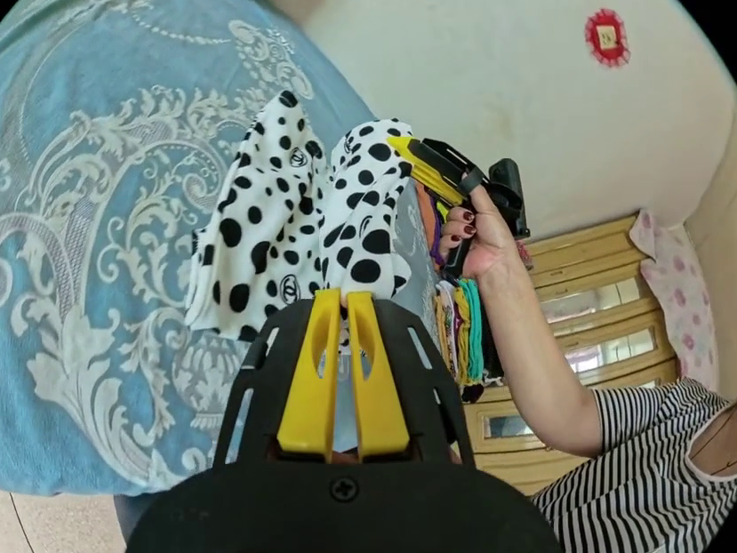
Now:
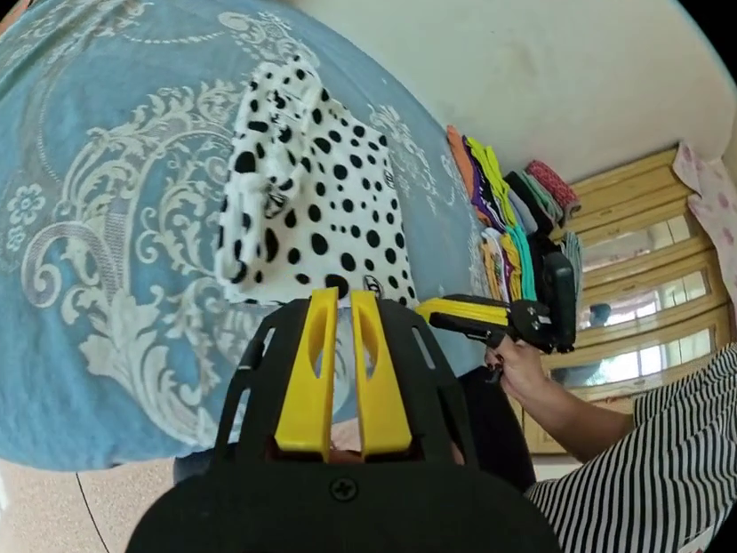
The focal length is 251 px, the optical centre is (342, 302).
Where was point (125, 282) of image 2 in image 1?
[81, 299]
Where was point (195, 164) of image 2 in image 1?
[172, 178]
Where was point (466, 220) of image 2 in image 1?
[423, 272]
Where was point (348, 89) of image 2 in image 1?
[333, 126]
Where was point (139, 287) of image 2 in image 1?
[95, 308]
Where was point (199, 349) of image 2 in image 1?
[155, 387]
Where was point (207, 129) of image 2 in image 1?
[191, 142]
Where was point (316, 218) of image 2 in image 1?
[292, 258]
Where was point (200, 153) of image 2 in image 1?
[180, 167]
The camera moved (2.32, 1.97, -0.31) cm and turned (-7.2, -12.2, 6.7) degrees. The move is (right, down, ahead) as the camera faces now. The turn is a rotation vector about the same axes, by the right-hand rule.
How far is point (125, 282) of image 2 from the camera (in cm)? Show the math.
In image 1: (81, 299)
Lens distortion: too large to triangulate
Depth by eye ≈ 18.2 cm
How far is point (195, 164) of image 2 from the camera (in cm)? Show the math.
In image 1: (172, 178)
Lens distortion: too large to triangulate
Depth by eye ≈ 25.2 cm
